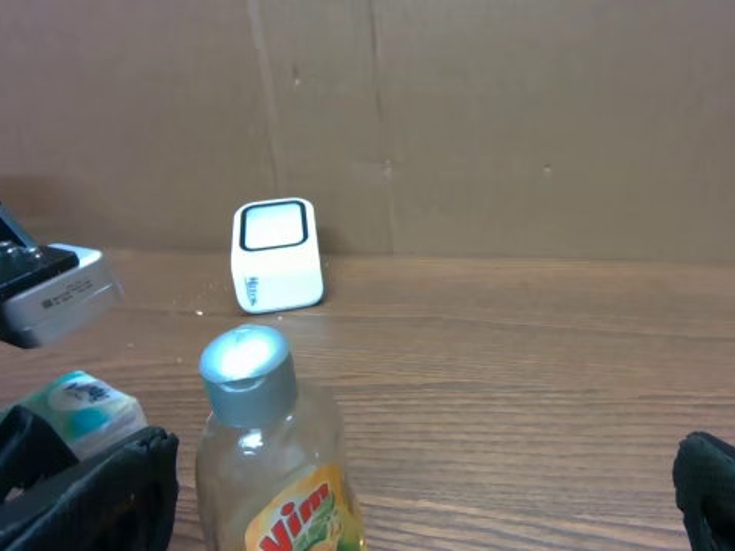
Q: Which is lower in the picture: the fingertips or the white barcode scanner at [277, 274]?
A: the fingertips
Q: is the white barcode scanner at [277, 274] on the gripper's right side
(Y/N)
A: N
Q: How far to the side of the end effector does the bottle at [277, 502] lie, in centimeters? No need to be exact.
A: 6 cm left
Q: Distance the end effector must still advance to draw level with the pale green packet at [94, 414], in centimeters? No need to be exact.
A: ~10 cm
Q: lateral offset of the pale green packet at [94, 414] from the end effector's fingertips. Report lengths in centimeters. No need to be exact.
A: 16 cm left
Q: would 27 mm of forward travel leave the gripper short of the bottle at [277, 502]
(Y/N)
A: Y
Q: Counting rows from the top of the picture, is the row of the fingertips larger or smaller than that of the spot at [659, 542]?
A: smaller
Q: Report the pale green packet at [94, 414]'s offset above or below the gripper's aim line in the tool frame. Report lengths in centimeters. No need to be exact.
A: 8 cm down
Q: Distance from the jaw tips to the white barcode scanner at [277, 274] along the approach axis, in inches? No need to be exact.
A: ~15 in
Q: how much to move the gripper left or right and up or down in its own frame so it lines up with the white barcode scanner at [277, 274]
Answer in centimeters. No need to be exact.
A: 17 cm left, 14 cm down
